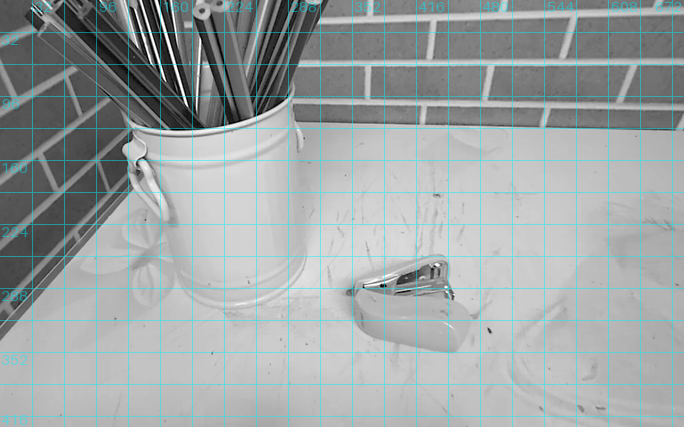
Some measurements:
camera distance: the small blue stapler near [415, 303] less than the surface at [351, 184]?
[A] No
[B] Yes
[B] Yes

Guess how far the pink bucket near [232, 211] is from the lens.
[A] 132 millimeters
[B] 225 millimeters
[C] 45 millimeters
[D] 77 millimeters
[B] 225 millimeters

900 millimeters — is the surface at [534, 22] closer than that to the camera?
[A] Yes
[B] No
[A] Yes

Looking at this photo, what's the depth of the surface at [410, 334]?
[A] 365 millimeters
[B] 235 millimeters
[B] 235 millimeters

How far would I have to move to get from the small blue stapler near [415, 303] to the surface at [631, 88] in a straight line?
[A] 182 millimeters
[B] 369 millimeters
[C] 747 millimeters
[B] 369 millimeters

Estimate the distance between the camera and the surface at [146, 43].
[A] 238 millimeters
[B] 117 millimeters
[A] 238 millimeters

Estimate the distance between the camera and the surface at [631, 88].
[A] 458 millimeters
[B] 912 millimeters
[A] 458 millimeters

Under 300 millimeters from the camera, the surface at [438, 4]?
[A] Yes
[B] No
[B] No

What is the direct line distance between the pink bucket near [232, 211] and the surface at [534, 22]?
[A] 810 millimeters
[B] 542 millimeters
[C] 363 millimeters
[C] 363 millimeters

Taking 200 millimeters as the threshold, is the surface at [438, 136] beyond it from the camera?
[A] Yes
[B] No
[A] Yes

